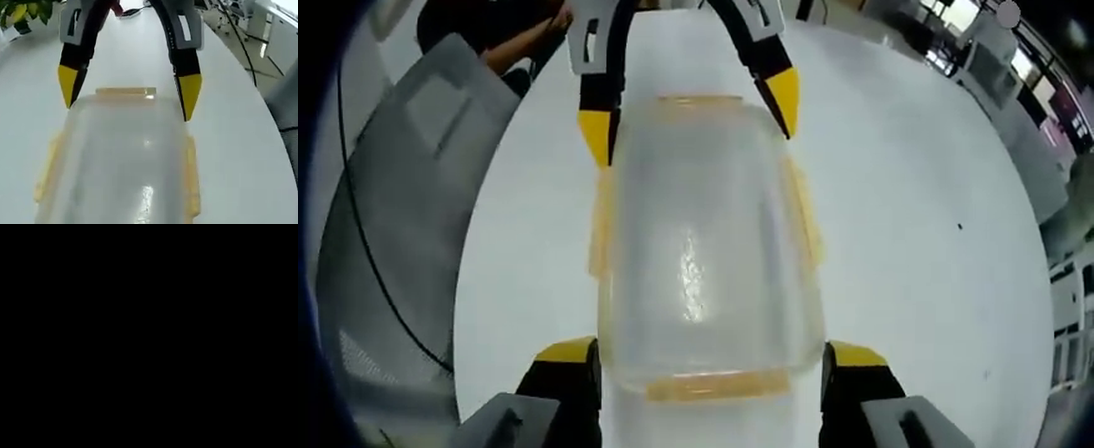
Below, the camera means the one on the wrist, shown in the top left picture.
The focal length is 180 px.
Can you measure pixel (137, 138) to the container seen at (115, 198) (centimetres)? 7.0 centimetres
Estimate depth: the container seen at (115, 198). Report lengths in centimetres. 14.5 centimetres
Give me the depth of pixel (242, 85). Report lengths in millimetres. 333 millimetres
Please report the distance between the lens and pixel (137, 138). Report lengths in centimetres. 19.4 centimetres
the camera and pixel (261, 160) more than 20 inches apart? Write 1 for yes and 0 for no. 0
